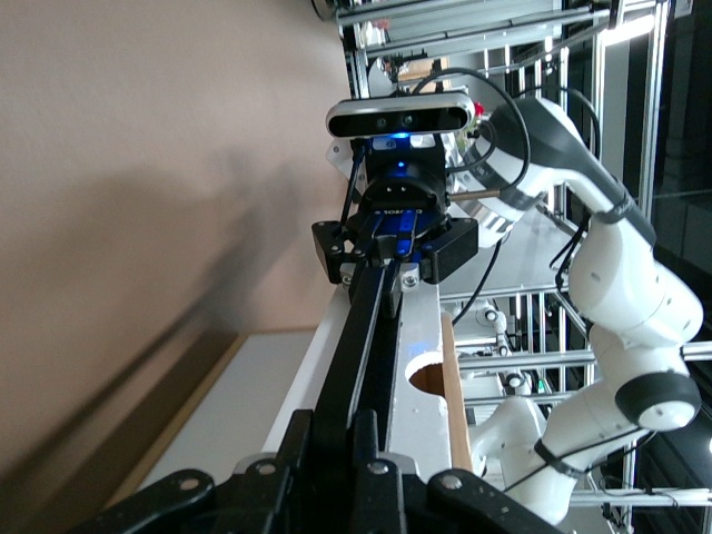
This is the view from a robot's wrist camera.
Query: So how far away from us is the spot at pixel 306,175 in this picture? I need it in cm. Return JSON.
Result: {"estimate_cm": 76.2}
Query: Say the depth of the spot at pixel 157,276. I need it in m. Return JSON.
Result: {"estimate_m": 0.321}
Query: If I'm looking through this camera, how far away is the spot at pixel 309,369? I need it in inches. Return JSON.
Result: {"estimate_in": 9.4}
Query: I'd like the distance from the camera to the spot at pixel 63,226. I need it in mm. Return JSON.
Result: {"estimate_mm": 243}
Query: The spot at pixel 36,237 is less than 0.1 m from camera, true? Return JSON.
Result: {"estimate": false}
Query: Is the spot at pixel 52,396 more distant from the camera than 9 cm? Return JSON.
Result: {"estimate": true}
